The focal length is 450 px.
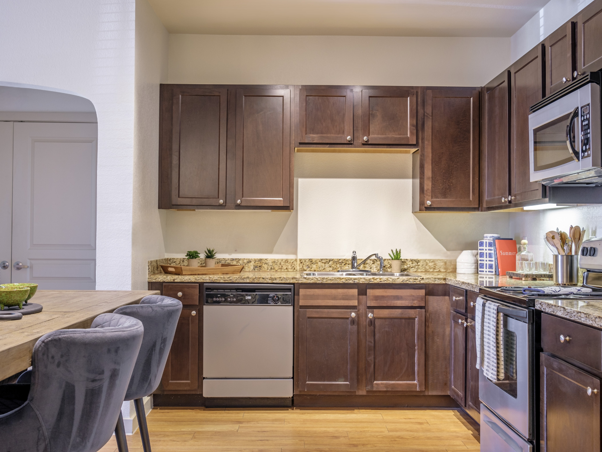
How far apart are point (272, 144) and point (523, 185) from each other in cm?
169

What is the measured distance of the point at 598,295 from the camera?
204 centimetres

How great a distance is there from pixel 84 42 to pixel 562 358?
3.09 metres

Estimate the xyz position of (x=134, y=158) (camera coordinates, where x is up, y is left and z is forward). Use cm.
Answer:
(42, 105, 284)

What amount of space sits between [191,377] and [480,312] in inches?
74.1

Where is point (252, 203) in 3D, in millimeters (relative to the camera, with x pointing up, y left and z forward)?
(167, 358, 3316)

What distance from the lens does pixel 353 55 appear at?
367 cm

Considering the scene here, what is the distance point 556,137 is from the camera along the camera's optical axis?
222cm

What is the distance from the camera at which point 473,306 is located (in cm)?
266

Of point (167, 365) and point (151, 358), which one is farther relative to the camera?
point (167, 365)

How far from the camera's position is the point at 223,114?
3.32 m

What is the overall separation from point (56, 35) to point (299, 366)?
8.64ft

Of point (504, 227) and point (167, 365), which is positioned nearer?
point (167, 365)

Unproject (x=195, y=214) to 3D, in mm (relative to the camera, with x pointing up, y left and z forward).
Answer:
(94, 853, 3646)

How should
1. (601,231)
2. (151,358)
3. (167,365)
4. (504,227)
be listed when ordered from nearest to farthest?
(151,358) → (601,231) → (167,365) → (504,227)

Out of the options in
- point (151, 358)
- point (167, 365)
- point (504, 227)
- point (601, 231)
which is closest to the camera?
point (151, 358)

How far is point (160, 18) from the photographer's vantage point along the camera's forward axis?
3376 mm

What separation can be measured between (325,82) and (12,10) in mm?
2184

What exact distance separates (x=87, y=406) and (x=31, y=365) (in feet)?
0.57

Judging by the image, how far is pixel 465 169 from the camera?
11.0ft

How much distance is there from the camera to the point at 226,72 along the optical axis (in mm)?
3656

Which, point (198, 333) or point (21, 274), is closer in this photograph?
point (198, 333)

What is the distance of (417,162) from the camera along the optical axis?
11.4 feet
